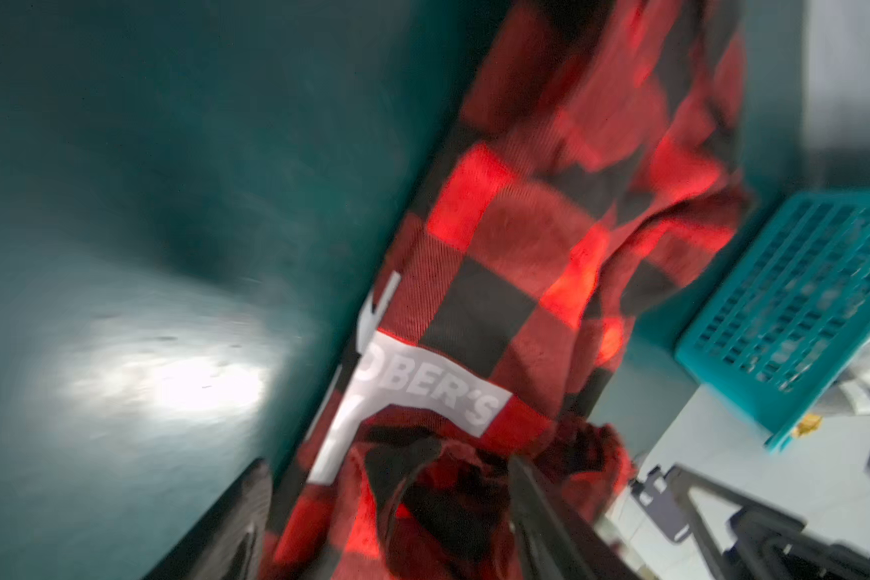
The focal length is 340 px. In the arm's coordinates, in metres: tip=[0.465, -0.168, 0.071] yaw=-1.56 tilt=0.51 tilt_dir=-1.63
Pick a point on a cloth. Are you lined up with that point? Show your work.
Cloth: at (578, 203)
Spot straight below the gripper: (314, 356)
Offset right in the picture ≈ 0.098 m
Offset up in the picture ≈ 0.056 m
Picture right, in the arm's axes = (cos(yaw), sin(yaw)) = (cos(-1.56), sin(-1.56)) = (0.011, -1.000)
Picture up, in the arm's axes = (-sin(yaw), cos(yaw)) = (1.000, 0.011)
Move = offset right * picture right + offset up * picture up = 0.098 * (0.011, -1.000) + 0.056 * (1.000, 0.011) = (0.057, -0.097) m
Goal = tip + move = (0.465, -0.168) + (0.057, -0.097) = (0.522, -0.265) m
Distance to move = sqrt(0.057^2 + (-0.097)^2) = 0.113 m
Lined up (within 0.02 m)? 0.113 >= 0.02, so no
